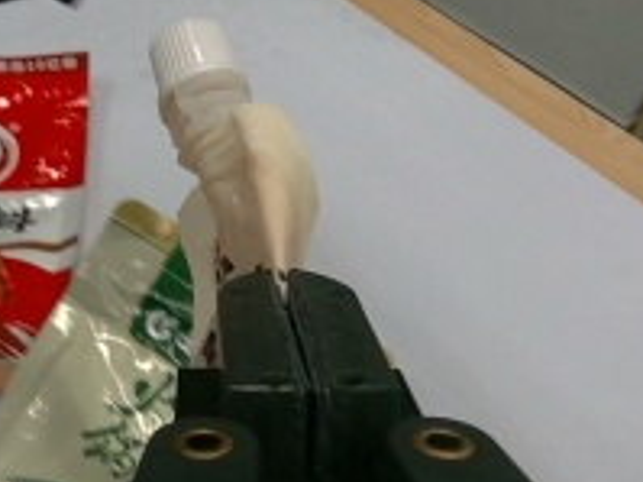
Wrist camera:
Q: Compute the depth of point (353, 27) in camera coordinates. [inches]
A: 20.3
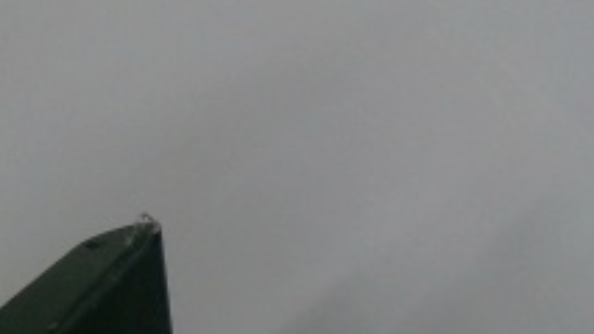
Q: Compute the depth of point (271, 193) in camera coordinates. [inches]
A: 6.1
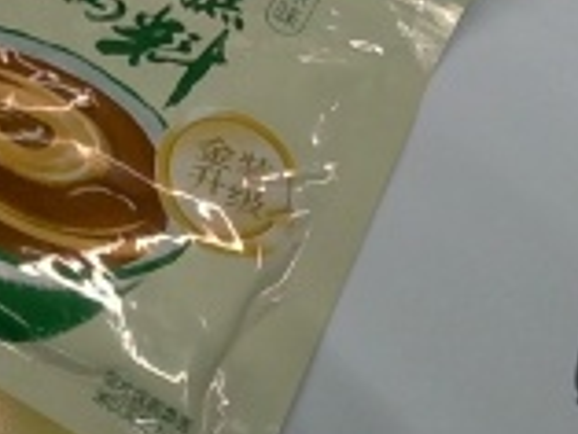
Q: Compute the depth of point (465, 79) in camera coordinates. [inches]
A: 7.4
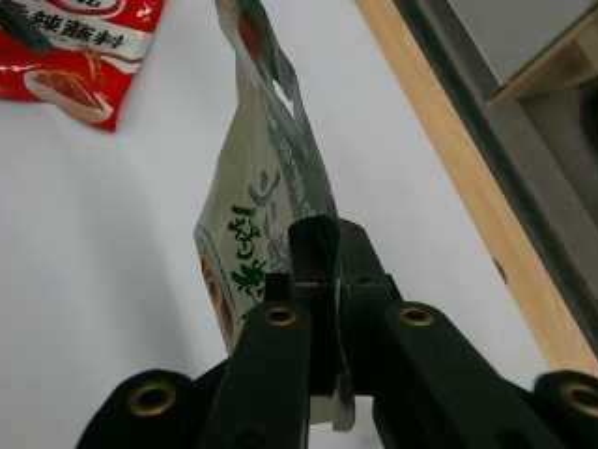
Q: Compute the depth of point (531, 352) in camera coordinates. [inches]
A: 16.3
